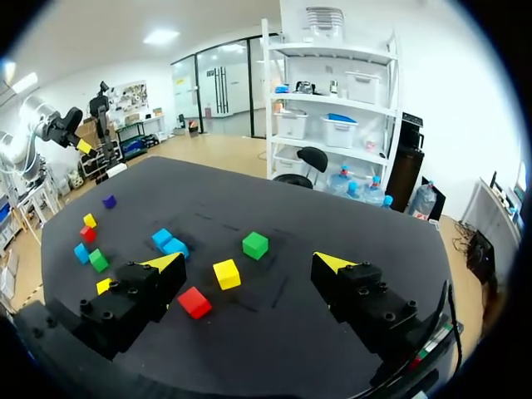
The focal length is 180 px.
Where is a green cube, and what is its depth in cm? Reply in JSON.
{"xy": [255, 243], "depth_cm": 26.9}
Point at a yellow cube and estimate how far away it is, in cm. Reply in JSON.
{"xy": [226, 270], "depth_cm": 22.5}
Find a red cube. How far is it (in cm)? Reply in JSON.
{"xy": [193, 301], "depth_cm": 18.2}
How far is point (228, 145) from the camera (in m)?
3.222
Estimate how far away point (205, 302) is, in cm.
18.5
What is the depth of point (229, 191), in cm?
46.0
